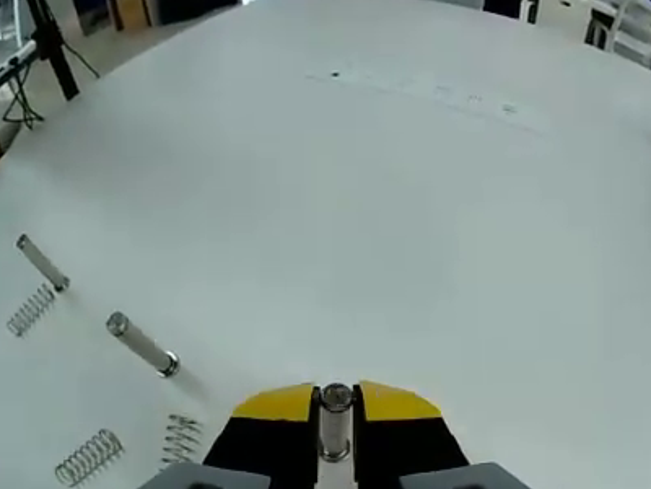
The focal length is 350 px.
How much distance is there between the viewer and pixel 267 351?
18.8 cm

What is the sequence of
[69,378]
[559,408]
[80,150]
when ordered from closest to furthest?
[559,408] → [69,378] → [80,150]

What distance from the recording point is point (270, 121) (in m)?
0.340

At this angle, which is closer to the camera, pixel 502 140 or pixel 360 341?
pixel 360 341

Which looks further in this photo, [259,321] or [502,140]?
[502,140]

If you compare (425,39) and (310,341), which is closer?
(310,341)

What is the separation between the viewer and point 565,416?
0.473 feet

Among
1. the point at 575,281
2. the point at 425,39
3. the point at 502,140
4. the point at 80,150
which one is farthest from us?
the point at 425,39

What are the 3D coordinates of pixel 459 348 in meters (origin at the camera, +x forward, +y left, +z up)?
(0.181, -0.077, -0.059)

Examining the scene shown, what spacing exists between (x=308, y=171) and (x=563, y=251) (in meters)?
0.217

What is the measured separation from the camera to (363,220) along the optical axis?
24.6 centimetres

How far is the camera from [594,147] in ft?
0.984

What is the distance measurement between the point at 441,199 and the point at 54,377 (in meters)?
0.319

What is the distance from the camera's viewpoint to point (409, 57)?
44.4 centimetres

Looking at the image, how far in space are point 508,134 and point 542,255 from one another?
0.159 meters

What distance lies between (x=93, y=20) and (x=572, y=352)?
22.075 feet

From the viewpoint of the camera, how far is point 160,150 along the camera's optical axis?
12.84 inches

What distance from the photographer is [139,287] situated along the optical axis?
8.62 inches

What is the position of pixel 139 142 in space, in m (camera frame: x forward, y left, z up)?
(0.344, 0.215, 0.116)

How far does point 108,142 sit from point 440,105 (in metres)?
0.401

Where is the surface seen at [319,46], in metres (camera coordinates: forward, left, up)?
(0.488, 0.009, 0.316)

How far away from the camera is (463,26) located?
0.573 m

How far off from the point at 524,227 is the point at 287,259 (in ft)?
0.590
